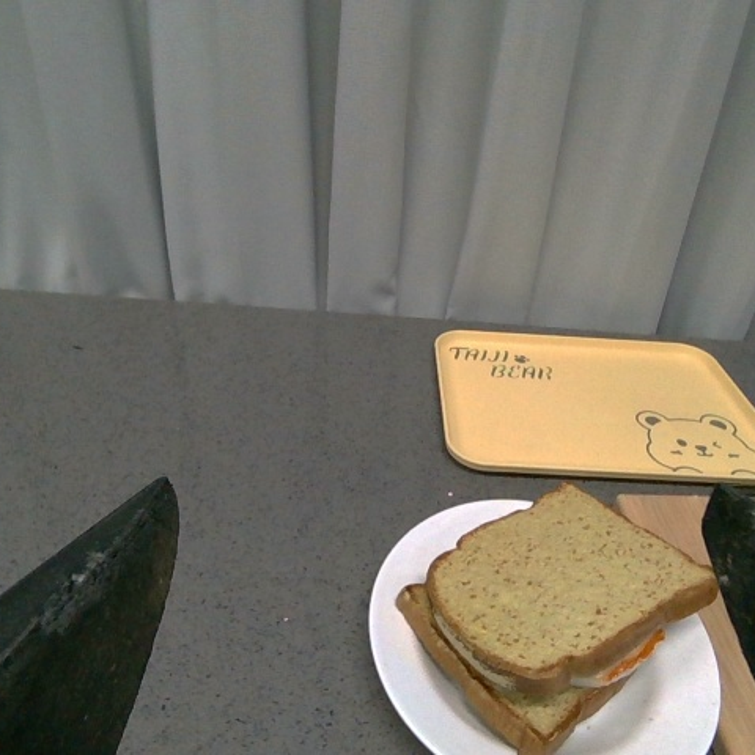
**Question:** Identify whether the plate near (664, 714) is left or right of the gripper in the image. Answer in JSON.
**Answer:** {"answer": "right"}

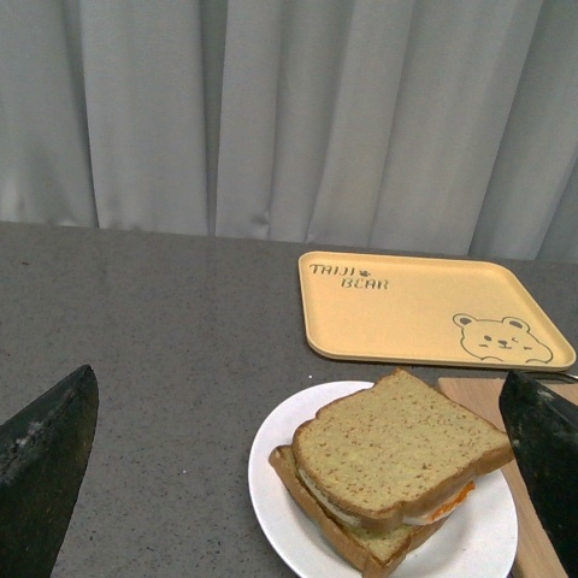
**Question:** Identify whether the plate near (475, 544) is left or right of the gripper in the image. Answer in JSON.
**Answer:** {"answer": "right"}

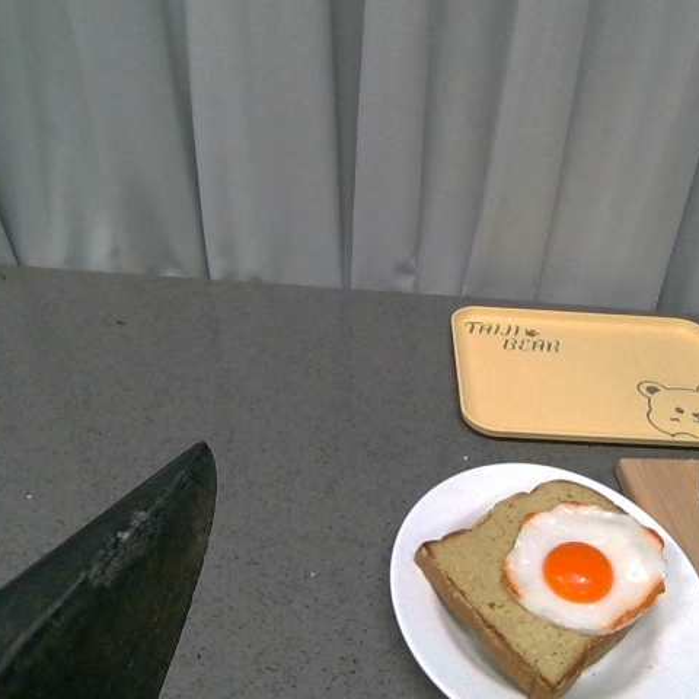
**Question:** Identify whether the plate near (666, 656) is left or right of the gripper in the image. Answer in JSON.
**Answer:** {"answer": "right"}

